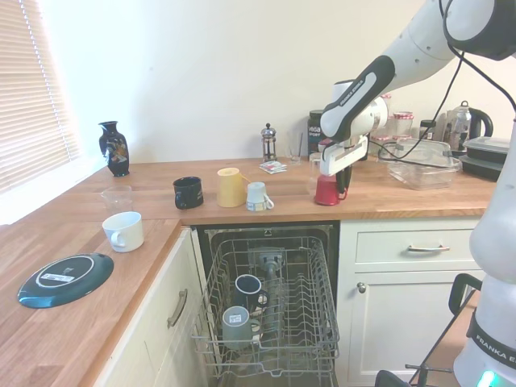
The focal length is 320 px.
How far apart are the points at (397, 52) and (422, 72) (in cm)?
6.2
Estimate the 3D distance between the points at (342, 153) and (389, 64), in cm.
34.6
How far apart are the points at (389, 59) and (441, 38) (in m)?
0.10
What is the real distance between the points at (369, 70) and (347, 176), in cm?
41.2
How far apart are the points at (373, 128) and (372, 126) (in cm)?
0.9
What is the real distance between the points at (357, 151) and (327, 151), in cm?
13.7
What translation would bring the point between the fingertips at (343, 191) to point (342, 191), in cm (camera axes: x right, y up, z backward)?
-0.9, 0.0, 1.2
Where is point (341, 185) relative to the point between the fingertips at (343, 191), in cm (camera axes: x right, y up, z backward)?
-1.5, 2.0, 2.7
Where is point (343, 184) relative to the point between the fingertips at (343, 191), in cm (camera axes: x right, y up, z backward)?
-1.2, 2.3, 3.5
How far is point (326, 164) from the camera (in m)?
0.92
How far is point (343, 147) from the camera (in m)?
0.94
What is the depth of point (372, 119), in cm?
79.7
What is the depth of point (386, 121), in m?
0.82
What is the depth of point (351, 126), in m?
0.77
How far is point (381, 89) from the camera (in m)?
0.66
